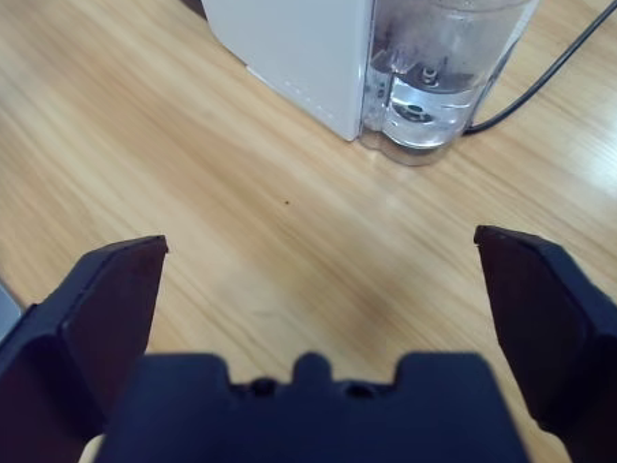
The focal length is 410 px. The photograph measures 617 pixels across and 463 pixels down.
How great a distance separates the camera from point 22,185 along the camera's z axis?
1.127 ft

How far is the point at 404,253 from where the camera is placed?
306 mm

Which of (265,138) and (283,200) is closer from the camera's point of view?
(283,200)

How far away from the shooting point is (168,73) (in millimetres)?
383

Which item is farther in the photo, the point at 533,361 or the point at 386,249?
the point at 386,249

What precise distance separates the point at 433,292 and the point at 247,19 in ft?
0.823

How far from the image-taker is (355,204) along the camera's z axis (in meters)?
0.324

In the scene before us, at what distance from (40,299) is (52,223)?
6.3cm

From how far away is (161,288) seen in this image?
0.994 ft

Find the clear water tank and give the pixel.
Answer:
(463, 34)

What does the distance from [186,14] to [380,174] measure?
0.255 metres

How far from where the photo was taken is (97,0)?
0.424 m

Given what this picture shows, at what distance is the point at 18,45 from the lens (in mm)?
405

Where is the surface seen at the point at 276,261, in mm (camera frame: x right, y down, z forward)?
(-24, 23, 308)

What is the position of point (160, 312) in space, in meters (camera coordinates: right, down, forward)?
(-0.109, 0.059, 0.296)

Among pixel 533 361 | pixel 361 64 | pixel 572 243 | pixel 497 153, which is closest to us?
pixel 533 361

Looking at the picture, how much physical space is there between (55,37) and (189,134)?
18.6 centimetres

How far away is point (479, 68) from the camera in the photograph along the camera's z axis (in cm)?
24.3
